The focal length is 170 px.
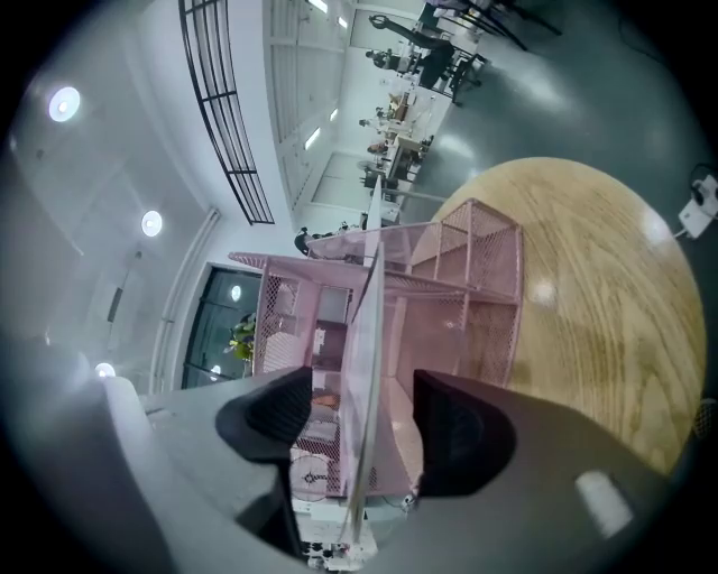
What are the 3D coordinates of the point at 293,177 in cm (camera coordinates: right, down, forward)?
(-161.5, -262.9, 347.9)

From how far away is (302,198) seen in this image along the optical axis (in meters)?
4.42

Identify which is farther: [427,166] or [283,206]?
[283,206]

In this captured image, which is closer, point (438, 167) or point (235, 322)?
point (438, 167)

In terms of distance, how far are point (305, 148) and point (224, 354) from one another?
16.278 feet

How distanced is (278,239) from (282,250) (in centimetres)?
35.6

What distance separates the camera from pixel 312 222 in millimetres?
4202

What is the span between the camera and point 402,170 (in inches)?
96.11

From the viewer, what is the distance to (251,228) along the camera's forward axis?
3.84 metres

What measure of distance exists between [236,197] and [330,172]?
132.10 inches

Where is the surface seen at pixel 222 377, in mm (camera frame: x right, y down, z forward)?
(-3041, 1988, 2842)

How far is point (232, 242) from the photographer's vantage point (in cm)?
363.4

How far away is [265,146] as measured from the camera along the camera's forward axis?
2004 mm

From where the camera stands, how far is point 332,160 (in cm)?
542.1

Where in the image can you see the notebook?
(365,369)

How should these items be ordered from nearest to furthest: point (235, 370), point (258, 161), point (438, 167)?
point (438, 167) → point (258, 161) → point (235, 370)

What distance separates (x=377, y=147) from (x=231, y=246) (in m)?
6.18

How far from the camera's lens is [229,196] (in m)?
3.11
